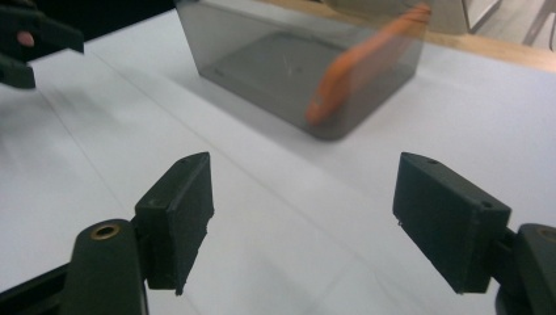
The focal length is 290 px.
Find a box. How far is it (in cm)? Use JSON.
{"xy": [315, 59], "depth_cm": 20.1}
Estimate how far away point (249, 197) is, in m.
0.225
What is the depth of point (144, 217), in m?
0.068
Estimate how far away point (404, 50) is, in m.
0.268
